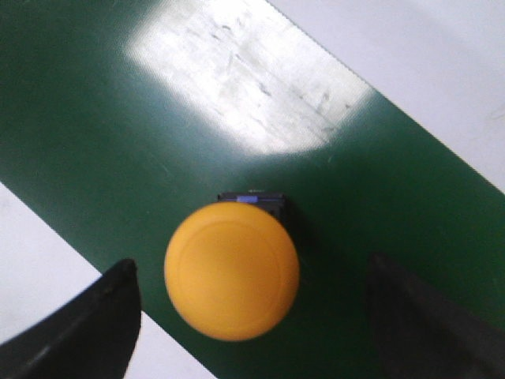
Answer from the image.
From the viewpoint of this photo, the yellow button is 10cm away.
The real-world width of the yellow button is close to 3cm.
